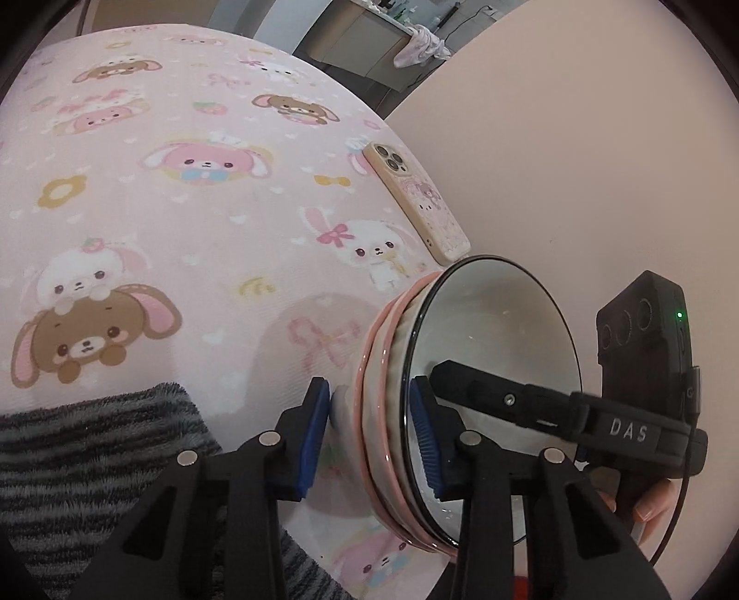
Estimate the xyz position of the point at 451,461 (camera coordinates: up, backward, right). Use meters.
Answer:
(-0.043, -0.070, 0.023)

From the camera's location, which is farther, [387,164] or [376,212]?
[387,164]

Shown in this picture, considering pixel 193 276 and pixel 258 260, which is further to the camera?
pixel 258 260

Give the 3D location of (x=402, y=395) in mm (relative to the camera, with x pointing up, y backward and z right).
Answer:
(-22, -71, 9)

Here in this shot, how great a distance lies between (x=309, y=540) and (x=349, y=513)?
1.09 inches

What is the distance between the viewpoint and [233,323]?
0.416 ft

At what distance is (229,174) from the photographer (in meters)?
0.153

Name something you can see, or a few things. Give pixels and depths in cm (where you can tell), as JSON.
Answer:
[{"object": "grey striped fuzzy cloth", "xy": [92, 462]}, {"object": "pink cartoon tablecloth", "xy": [184, 183], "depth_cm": 13.0}, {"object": "cartoon case", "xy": [415, 198], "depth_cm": 25.6}]

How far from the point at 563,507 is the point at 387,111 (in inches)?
91.06

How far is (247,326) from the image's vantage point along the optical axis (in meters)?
0.131

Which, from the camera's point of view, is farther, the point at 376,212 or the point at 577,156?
the point at 577,156

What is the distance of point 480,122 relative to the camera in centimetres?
35.7

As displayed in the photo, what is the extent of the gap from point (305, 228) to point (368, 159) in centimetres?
13.0

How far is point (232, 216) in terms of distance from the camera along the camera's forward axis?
14.5cm

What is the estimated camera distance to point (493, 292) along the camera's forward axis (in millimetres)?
122

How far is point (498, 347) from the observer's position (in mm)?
139

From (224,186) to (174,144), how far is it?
56 millimetres

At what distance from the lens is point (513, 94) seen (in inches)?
11.77
